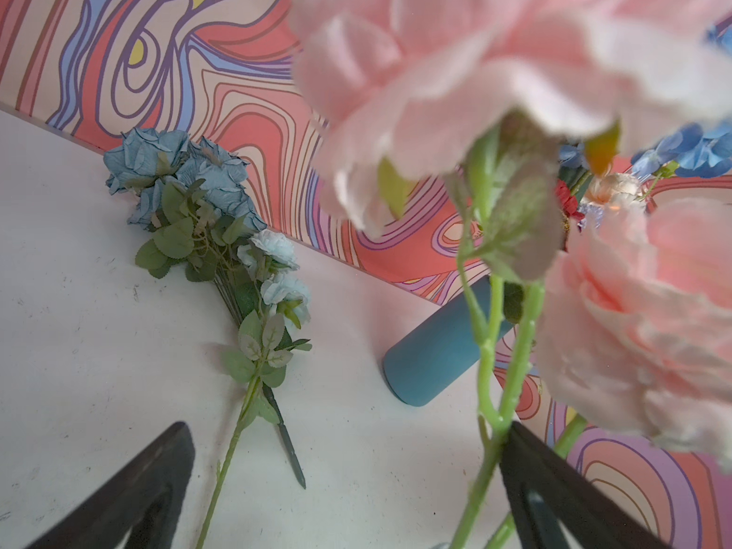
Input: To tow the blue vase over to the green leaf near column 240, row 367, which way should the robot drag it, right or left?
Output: Left.
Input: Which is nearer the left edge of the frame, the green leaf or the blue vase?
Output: The green leaf.
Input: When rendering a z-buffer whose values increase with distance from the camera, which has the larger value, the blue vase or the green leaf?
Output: The blue vase.
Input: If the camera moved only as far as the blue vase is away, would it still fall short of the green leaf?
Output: No.
